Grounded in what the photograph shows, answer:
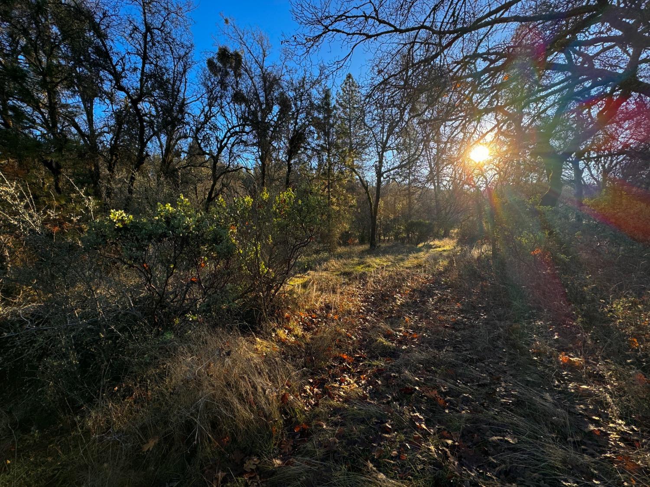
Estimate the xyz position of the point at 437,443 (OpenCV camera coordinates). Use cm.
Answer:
(96, 170, 219)

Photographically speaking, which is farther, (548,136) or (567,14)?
(548,136)

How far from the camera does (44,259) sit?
2.71 metres

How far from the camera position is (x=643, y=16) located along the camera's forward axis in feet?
10.0

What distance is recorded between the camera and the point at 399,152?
205 inches

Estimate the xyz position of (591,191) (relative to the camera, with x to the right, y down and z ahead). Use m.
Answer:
(12.05, -2.35, 11.60)

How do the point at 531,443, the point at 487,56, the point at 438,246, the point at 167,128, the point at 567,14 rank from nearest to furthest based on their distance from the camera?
the point at 531,443, the point at 567,14, the point at 487,56, the point at 167,128, the point at 438,246

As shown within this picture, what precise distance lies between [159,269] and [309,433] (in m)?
2.92

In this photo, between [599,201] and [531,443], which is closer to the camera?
[531,443]

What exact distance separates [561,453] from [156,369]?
385cm

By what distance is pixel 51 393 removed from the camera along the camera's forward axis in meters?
2.60

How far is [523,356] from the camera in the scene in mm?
3475

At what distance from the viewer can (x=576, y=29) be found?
3377 millimetres

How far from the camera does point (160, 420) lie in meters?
2.44

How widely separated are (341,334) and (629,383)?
330 centimetres

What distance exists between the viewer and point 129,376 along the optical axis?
2.90 m

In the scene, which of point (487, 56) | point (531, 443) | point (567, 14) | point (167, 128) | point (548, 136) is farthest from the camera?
point (167, 128)

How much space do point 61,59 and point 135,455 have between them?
35.8 feet

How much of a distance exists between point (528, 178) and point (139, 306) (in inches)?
468

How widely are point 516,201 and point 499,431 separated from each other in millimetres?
9153

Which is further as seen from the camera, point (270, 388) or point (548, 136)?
point (548, 136)

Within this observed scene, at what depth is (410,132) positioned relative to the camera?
470 centimetres

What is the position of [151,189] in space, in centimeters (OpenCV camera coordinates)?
(-561, -173, 828)
